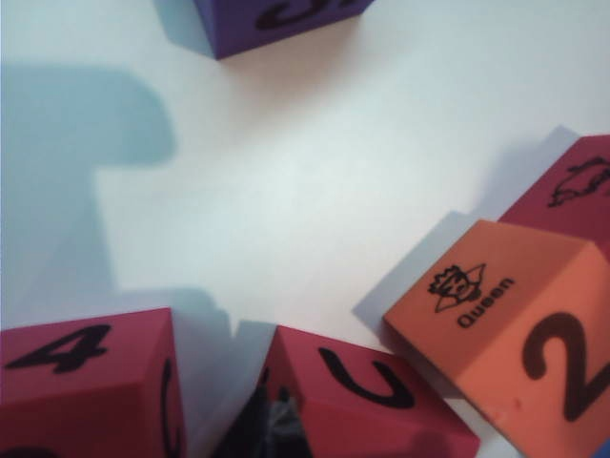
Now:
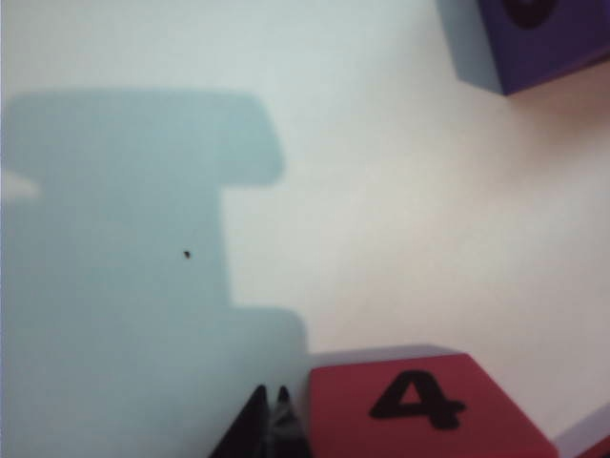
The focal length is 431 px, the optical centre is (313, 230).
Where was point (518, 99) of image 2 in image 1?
[228, 63]
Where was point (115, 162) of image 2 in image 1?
out of view
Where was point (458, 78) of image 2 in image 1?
[169, 39]
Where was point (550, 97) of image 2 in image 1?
[259, 62]
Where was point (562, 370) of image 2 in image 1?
[294, 311]
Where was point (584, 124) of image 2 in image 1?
[292, 88]
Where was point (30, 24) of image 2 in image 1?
out of view
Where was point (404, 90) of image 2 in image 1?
[114, 49]
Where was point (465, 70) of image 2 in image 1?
[175, 32]
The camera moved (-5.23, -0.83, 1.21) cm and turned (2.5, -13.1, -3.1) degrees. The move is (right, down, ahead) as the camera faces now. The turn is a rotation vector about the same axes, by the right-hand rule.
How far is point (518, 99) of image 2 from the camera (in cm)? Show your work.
Match in image 1: (228, 63)
Lens distortion: small
Corrected for the turn = (228, 63) rotated by (-2.5, 13.1, 3.1) degrees = (336, 85)
Disparity in x = 336 − 518 = -182 px
Pixels from centre = 336 − 313 = 23 px
Depth = (focal length × move right − pixels from centre × move ahead) ÷ disparity = (431 × (-5.23) − 23 × 1.21) ÷ (-182) = (-2254.13 − 27.83) ÷ (-182) = -2281.96 ÷ (-182) = 12.5 cm
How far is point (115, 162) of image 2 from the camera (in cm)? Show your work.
Match in image 1: out of view, so can't triangulate
Depth ≈ 13.3 cm
